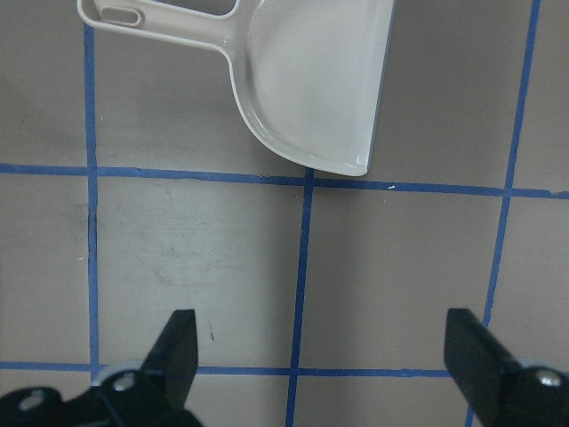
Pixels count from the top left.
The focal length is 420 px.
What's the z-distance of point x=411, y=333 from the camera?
51.7 cm

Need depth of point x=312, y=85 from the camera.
45.0 cm

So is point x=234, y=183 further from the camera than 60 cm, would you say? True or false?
false

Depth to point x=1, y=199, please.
44.6 cm

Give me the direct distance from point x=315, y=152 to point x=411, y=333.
25.5 cm

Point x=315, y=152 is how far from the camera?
46.2 cm

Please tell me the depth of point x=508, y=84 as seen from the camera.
47.1 cm

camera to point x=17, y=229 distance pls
45.4 cm

